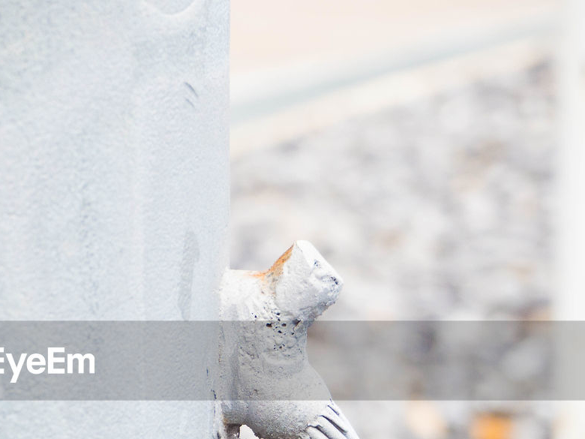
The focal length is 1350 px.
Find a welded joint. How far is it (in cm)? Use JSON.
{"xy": [273, 346], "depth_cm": 28.0}
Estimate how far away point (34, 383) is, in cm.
24.1
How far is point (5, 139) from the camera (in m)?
0.237
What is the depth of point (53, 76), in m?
0.239
